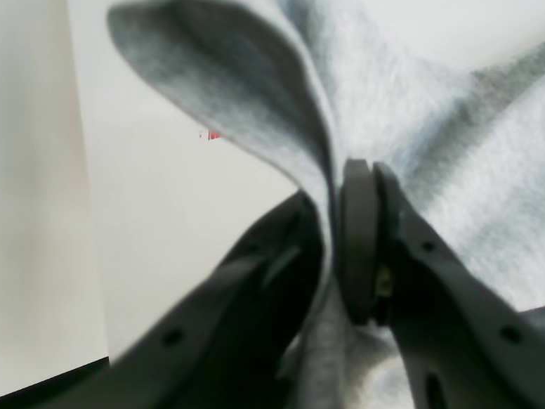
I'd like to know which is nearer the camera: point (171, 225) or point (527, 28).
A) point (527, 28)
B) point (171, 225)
A

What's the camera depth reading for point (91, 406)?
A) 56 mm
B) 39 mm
A

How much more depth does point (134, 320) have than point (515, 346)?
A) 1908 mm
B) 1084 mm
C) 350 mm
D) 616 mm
C

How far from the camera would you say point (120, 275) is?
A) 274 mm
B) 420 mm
B

